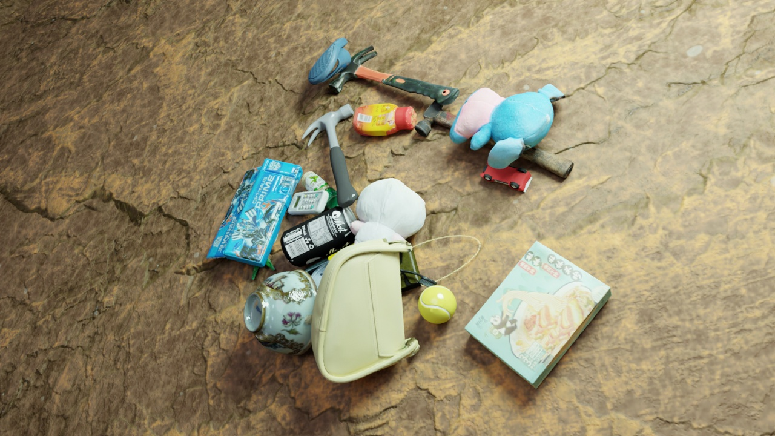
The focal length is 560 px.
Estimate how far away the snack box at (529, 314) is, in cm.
89.6
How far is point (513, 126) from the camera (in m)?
0.979
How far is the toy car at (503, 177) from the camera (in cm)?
103.7
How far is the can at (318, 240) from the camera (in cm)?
110.5
